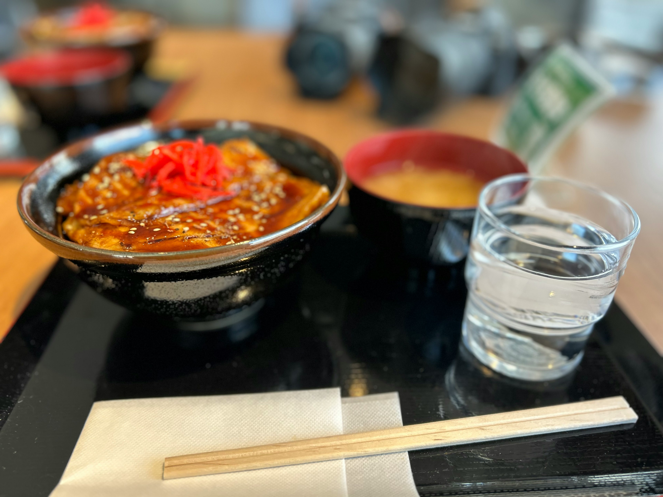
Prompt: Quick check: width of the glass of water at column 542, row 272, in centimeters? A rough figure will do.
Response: 7 cm.

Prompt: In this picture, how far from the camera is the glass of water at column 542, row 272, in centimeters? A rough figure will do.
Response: 32 cm.

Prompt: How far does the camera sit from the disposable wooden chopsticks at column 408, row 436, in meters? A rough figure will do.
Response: 0.28 m.

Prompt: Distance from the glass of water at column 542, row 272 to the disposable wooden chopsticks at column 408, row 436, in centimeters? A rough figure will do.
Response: 11 cm.

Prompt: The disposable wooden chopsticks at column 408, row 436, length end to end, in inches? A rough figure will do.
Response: 8 in.

